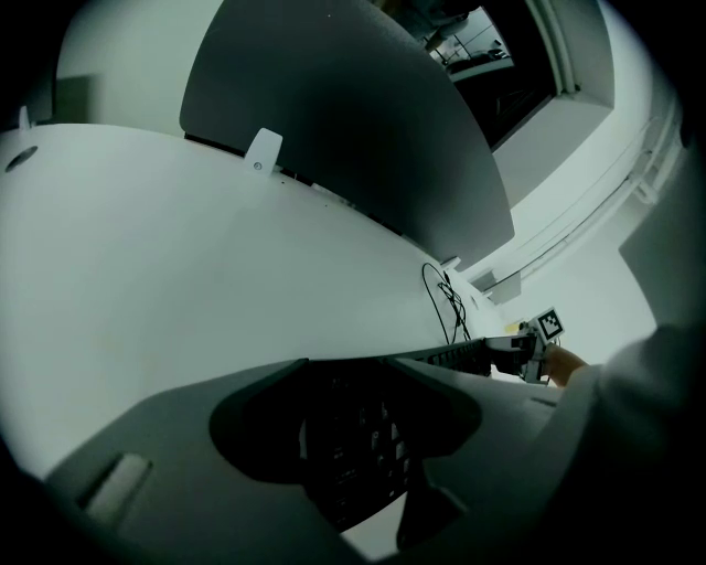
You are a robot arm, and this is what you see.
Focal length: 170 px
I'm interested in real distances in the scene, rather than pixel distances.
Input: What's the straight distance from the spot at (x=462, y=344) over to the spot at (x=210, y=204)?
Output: About 332 mm.
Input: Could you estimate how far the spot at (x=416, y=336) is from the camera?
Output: About 219 mm.
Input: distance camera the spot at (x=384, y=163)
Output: About 227 mm.
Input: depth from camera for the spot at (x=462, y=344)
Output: About 187 mm.
